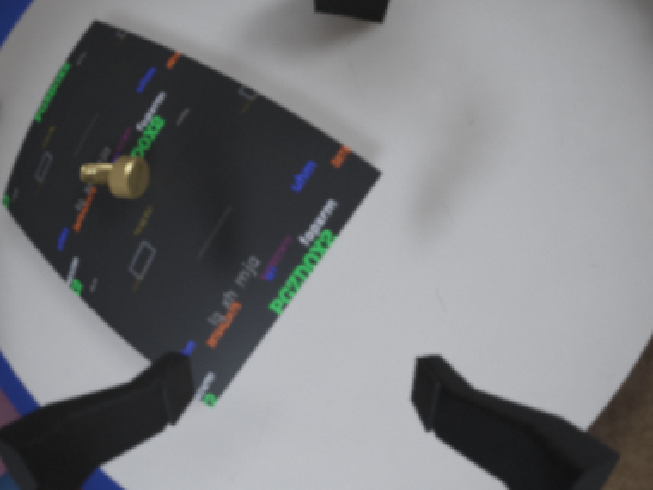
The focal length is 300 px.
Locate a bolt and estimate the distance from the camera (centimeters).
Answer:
[122,176], 12.4 centimeters

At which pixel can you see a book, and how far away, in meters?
(198, 205), 0.148 meters

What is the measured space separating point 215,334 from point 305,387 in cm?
6.7

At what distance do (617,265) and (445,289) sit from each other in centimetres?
17.7

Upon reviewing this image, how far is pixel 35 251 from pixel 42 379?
128 mm

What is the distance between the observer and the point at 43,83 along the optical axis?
6.15 inches

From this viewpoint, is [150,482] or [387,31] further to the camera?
[150,482]

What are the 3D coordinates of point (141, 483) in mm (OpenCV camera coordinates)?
(-173, 225, 183)

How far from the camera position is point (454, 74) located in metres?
0.163

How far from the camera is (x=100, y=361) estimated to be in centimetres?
17.3

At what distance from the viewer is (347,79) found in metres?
0.163

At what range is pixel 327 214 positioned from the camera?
149 millimetres

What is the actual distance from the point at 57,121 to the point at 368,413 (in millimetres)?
301

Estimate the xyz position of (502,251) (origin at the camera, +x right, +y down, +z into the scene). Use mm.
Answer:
(112, 3, 171)

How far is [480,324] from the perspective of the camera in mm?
174

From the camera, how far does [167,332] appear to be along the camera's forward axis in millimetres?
153

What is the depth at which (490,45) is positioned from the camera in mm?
161
